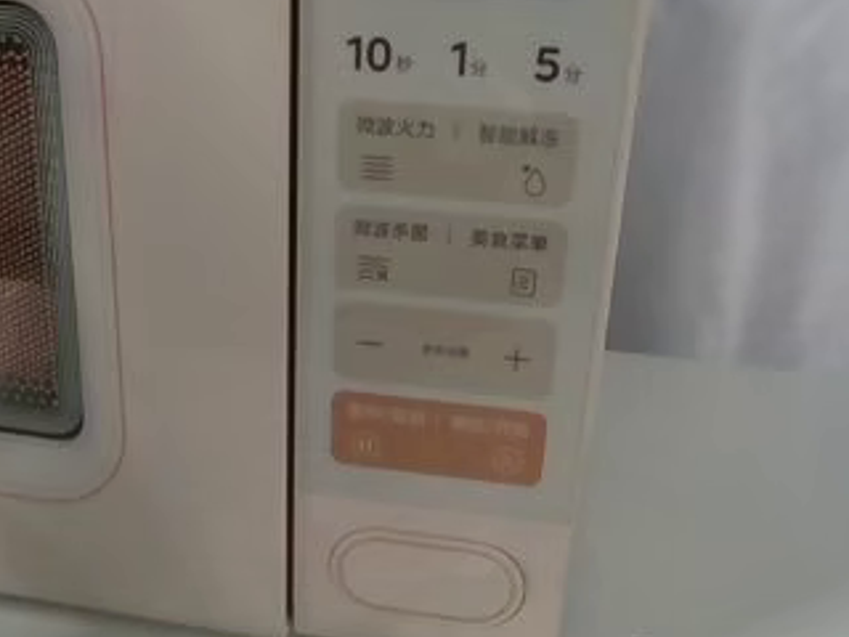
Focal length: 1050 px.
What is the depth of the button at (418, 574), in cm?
30.4
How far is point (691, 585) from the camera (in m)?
0.376
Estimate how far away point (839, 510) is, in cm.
42.4
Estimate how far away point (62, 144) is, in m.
0.279
